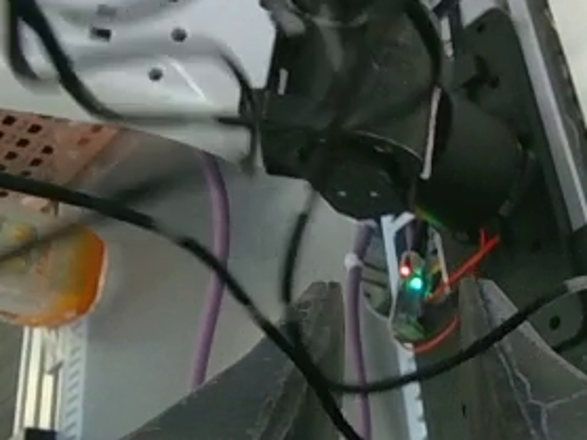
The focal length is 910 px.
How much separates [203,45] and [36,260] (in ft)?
1.36

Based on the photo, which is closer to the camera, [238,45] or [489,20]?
[238,45]

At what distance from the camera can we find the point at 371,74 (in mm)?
353

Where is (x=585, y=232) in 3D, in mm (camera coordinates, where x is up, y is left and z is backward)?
(-6, -133, -399)

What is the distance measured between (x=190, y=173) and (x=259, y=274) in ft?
0.49

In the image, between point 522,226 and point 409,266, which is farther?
point 409,266

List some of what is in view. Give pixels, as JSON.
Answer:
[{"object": "black cables", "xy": [341, 1]}]

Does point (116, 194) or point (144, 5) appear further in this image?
point (116, 194)

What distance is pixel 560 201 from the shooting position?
1.358 feet

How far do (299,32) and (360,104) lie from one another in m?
0.04

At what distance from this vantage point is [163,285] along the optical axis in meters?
0.70

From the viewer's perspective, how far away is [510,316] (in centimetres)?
12.1

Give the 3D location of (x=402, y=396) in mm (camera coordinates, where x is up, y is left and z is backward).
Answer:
(-89, -57, -461)

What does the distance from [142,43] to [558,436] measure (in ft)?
0.99

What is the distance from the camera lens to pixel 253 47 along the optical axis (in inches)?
14.15

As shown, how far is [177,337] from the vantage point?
0.66m

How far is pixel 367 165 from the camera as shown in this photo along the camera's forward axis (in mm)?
352

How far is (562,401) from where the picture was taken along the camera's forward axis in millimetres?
91
